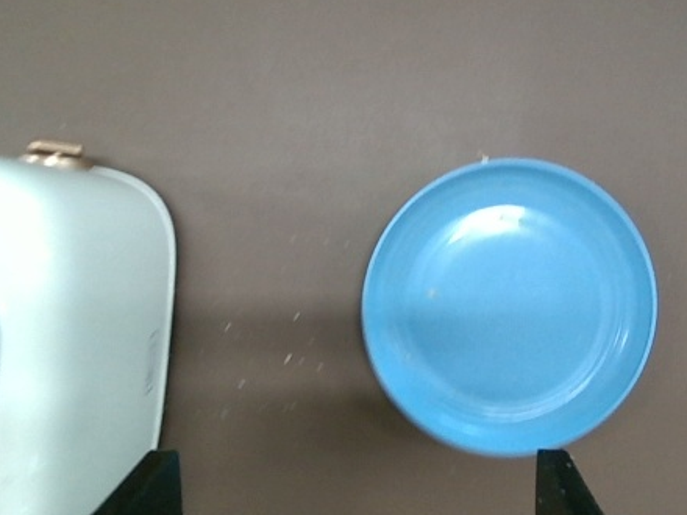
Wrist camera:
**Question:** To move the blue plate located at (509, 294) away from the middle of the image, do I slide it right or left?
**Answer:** Right.

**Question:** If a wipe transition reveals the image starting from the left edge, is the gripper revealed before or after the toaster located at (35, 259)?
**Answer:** After.

